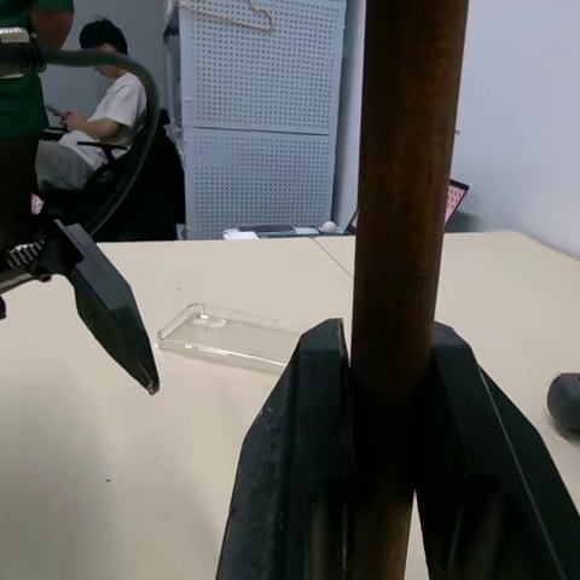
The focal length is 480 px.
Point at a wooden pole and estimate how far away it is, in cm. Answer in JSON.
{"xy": [416, 36], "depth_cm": 5.9}
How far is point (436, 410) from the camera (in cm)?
6.8
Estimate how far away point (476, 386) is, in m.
0.07
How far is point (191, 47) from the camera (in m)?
1.19
